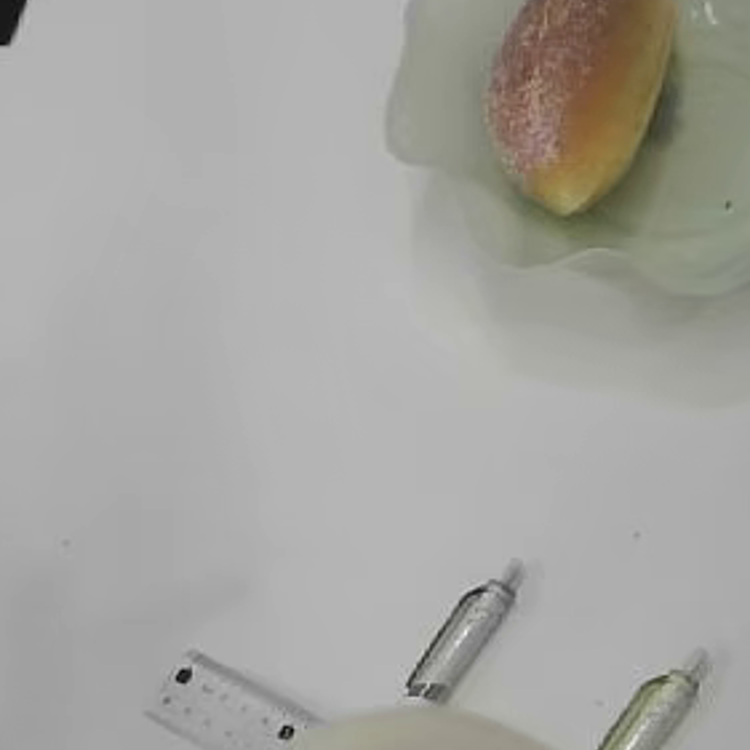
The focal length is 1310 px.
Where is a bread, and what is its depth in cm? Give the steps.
Location: (583, 60)
Edges: (495, 61), (653, 111)
Size in pixels = sqrt((653 - 495)**2 + (111 - 61)**2) = 166 px
Physical size ~ 6.8 cm
Distance from the camera = focal length * physical size / size in pixels = 1310 * 6.8 / 166 = 53.7 cm
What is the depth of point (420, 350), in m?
0.534
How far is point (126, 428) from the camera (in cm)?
54.9
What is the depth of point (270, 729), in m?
0.470
